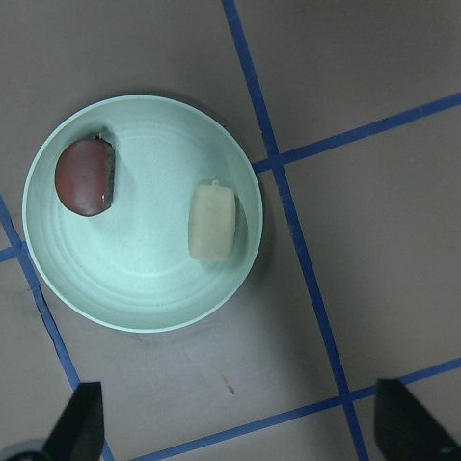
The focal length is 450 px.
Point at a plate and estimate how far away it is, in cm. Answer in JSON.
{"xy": [118, 265], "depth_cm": 40.2}
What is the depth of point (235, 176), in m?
0.380
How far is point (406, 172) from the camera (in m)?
0.390
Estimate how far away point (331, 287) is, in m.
0.411
